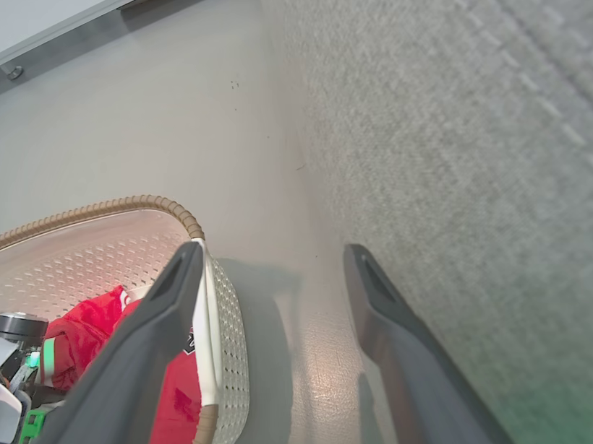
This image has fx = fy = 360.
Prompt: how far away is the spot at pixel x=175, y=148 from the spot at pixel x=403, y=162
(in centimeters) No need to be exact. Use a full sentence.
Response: The spot at pixel x=175, y=148 lies at a distance from the spot at pixel x=403, y=162 of about 48 centimetres.

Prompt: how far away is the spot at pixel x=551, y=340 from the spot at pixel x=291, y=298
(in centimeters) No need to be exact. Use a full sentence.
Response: The spot at pixel x=551, y=340 lies at a distance from the spot at pixel x=291, y=298 of about 33 centimetres.

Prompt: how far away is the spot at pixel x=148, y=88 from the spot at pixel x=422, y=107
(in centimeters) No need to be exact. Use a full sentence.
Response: The spot at pixel x=148, y=88 lies at a distance from the spot at pixel x=422, y=107 of about 61 centimetres.

